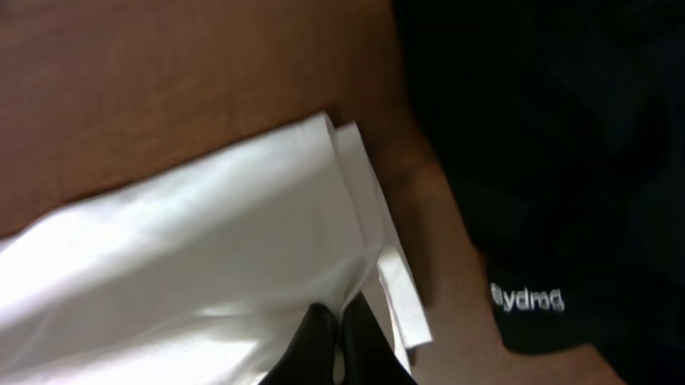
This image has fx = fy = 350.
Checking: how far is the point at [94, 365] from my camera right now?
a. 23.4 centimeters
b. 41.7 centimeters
a.

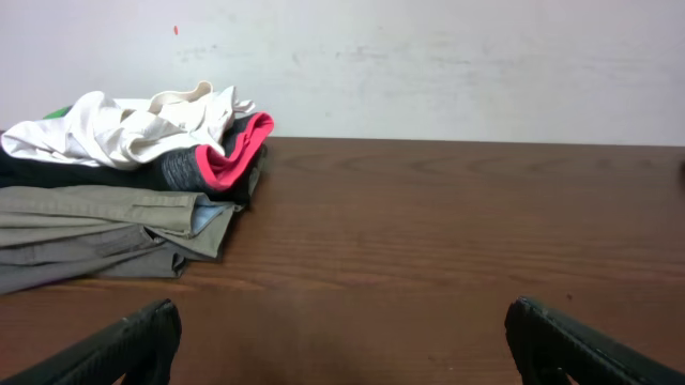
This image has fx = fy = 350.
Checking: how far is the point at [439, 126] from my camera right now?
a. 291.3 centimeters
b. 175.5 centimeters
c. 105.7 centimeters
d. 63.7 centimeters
d.

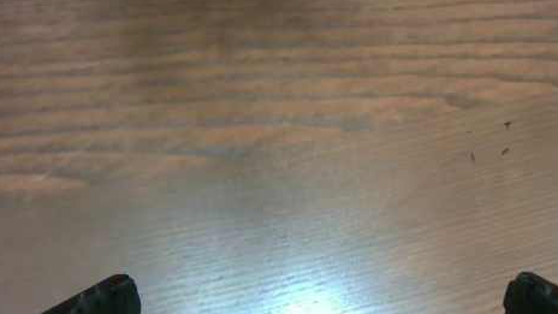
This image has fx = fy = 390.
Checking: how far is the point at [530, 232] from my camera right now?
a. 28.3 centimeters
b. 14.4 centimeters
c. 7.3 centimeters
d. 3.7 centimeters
a.

